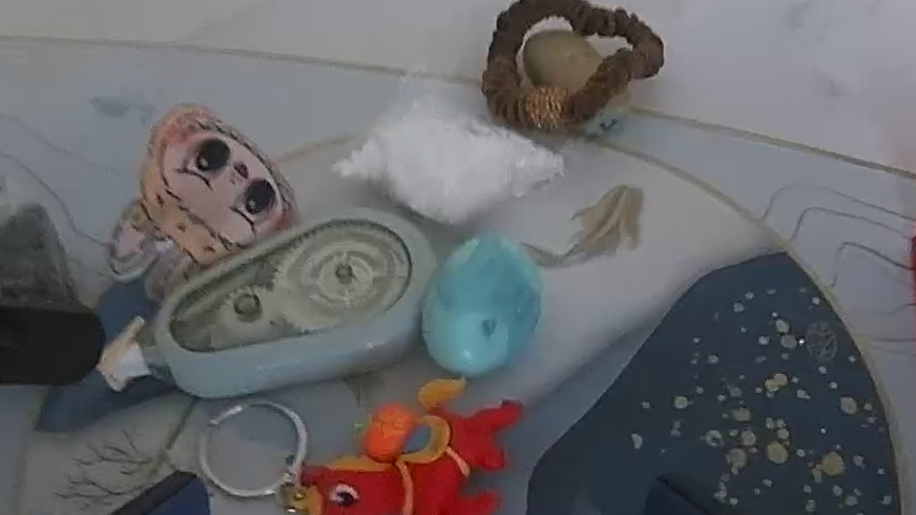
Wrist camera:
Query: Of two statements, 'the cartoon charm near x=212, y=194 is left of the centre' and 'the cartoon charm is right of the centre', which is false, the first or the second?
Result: The second.
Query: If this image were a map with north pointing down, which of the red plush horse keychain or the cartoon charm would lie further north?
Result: The red plush horse keychain.
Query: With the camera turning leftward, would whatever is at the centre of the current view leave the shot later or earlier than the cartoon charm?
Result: Earlier.
